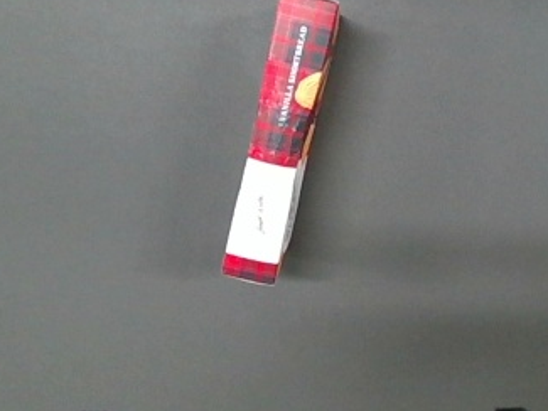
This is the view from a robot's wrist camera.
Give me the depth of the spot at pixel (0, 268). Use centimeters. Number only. 59
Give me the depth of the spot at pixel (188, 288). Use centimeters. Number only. 58
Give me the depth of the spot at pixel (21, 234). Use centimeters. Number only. 59
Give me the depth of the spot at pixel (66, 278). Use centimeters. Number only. 59
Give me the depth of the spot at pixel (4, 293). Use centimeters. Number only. 60
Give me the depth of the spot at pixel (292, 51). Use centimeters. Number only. 44
